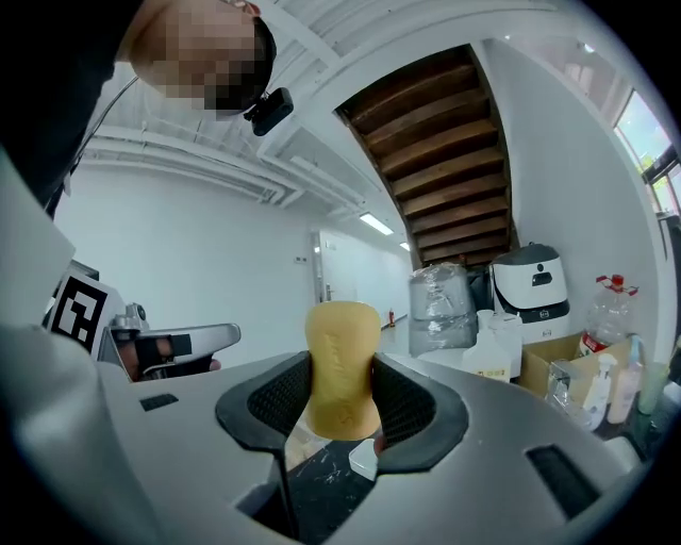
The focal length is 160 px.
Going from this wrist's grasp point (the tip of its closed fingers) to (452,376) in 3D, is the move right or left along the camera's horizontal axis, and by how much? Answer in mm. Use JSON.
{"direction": "right", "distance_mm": 65}

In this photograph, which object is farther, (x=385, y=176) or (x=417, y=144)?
(x=385, y=176)

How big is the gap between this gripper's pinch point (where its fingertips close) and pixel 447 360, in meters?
1.138

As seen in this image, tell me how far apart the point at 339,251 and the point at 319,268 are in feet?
2.016

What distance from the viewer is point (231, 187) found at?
1.533 meters

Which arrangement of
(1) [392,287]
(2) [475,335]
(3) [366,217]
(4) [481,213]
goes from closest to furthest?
1. (2) [475,335]
2. (4) [481,213]
3. (3) [366,217]
4. (1) [392,287]

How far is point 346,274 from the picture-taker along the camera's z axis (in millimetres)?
2817

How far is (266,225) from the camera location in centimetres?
185.0

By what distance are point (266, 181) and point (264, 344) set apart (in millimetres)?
1809

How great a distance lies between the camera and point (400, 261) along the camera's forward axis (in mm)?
5226

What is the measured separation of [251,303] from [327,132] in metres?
1.838

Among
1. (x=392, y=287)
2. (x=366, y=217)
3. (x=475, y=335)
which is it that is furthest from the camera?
(x=392, y=287)

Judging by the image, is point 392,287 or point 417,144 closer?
point 417,144

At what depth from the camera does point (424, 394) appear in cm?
6.1

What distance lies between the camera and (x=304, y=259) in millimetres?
2241

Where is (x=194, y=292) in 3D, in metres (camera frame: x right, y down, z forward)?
(-1.346, 0.164, 1.163)

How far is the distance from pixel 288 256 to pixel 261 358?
1.280 metres

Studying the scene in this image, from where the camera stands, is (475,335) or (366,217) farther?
(366,217)

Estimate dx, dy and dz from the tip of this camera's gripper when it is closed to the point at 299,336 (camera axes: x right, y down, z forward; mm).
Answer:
(-533, 757, 1860)

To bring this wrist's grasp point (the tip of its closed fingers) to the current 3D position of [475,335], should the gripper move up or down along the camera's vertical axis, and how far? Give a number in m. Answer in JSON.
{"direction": "down", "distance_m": 0.400}

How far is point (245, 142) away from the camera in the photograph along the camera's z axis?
1.226 meters

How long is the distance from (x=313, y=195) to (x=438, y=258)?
2.064 meters

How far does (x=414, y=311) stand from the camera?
1239 millimetres

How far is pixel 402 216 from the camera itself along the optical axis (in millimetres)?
1741

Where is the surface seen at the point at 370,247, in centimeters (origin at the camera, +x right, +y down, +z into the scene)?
(70.2, -63.8, 375.1)

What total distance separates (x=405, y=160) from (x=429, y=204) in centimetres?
53.9

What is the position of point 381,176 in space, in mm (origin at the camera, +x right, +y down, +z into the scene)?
(398, -973, 1422)
